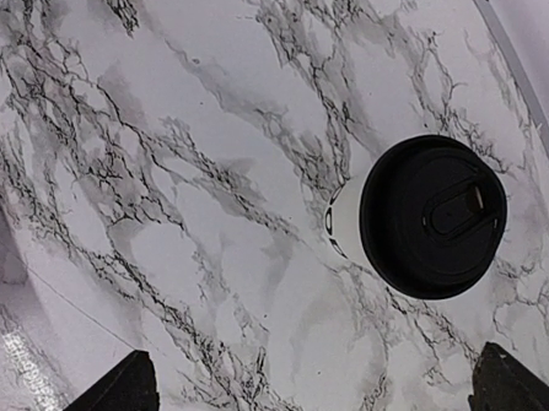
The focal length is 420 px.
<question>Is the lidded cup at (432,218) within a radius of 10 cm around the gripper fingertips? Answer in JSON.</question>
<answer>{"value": false}</answer>
